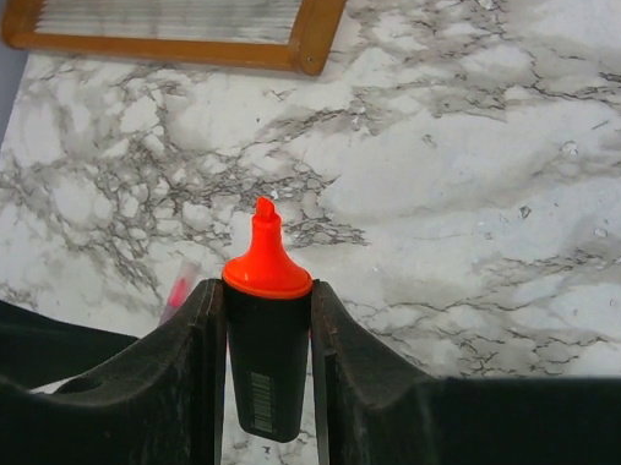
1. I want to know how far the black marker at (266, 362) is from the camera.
The range from the camera to the black marker at (266, 362) is 14.8 cm.
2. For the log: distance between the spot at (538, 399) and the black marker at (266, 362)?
Between the spot at (538, 399) and the black marker at (266, 362), the distance is 12.1 cm.
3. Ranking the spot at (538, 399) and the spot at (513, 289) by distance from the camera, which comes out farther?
When the spot at (538, 399) and the spot at (513, 289) are compared by camera distance, the farther is the spot at (513, 289).
